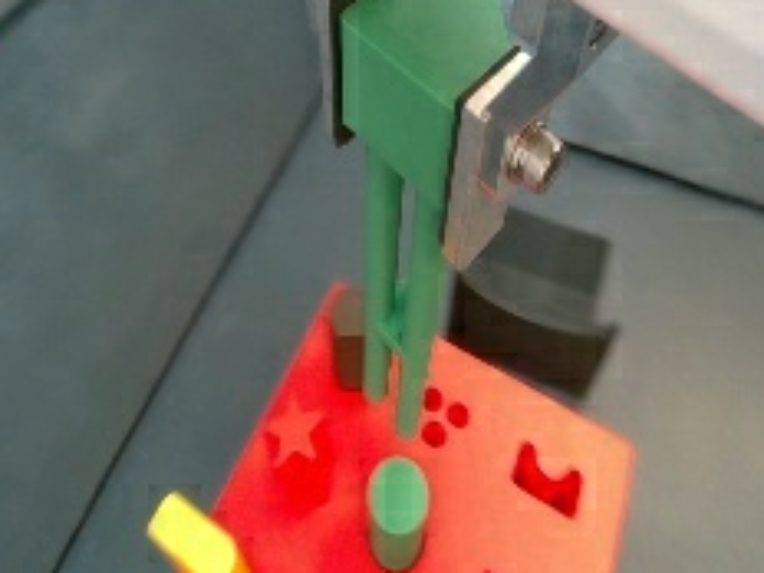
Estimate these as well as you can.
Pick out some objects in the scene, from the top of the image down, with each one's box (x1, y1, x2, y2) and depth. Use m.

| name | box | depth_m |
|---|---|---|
| brown hexagonal peg | [329, 286, 366, 392] | 0.331 |
| red star block | [263, 395, 336, 514] | 0.288 |
| green cylinder | [366, 458, 431, 573] | 0.276 |

